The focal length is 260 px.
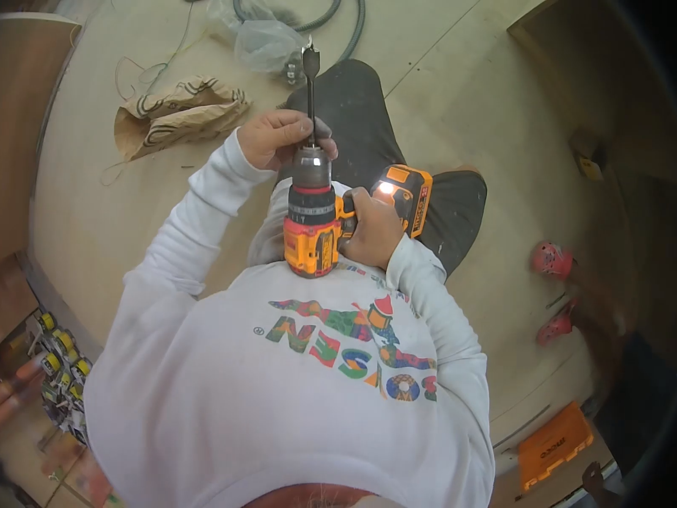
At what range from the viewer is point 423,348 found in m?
0.312

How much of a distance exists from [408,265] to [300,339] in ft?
0.597

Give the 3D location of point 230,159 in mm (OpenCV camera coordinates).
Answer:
(-109, -98, 238)

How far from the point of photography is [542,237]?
64.8 cm

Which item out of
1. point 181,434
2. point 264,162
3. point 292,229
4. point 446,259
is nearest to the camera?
point 181,434

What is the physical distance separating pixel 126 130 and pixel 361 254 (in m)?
0.603

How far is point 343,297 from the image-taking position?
0.961 ft

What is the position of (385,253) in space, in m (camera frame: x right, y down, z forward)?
(0.061, -0.001, 0.338)

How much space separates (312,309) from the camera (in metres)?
0.261

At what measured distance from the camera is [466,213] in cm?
49.8

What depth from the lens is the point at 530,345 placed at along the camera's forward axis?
83.5 centimetres

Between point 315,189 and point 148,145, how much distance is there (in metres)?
0.470

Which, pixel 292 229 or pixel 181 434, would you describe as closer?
pixel 181 434

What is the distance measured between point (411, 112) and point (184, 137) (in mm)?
591

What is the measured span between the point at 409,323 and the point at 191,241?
0.959ft

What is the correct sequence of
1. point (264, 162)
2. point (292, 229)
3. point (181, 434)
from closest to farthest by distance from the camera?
point (181, 434) < point (264, 162) < point (292, 229)

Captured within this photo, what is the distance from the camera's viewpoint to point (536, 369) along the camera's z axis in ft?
3.023

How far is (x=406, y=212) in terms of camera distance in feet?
1.291

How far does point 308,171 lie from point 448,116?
1.720 ft

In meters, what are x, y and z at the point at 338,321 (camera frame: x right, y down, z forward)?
(0.001, 0.070, 0.266)

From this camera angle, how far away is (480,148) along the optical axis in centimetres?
57.7

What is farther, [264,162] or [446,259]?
[446,259]

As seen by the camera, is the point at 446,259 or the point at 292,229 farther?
the point at 446,259
